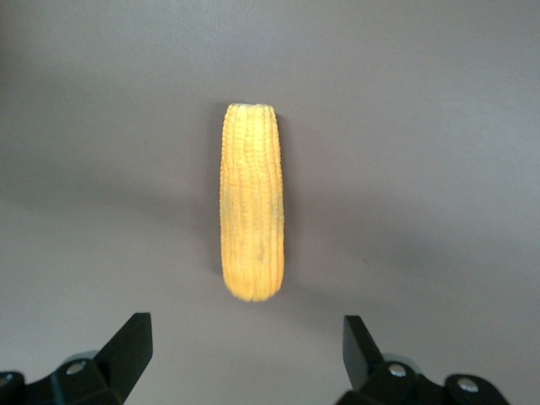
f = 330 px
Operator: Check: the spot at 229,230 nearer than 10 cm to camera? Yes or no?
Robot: no
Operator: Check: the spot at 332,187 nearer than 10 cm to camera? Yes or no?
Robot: no
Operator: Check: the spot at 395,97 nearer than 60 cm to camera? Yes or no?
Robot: yes
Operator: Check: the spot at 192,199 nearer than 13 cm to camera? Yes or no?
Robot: no
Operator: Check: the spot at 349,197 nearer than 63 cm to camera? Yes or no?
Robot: yes
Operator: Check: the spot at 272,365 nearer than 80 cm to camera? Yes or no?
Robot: yes
